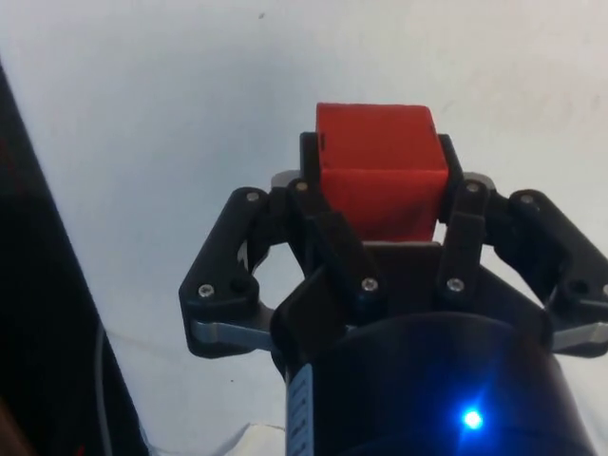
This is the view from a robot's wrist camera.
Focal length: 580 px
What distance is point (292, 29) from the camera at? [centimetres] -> 37.1 centimetres
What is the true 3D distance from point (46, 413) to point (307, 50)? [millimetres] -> 919 millimetres
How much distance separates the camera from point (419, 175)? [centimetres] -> 18.7 centimetres
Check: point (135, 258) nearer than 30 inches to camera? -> yes
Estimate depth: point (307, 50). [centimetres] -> 38.0 centimetres
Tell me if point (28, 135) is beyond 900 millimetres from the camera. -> no
